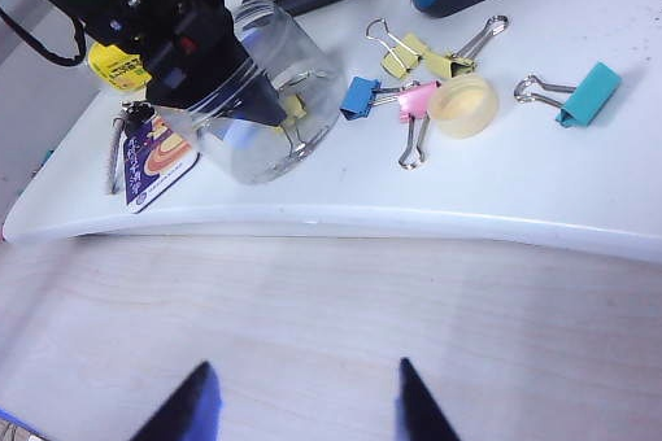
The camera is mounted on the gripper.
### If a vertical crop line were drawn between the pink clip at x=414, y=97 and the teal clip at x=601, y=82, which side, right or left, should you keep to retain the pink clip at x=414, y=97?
Left.

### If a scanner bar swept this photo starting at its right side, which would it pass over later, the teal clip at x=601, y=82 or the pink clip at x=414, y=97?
The pink clip.

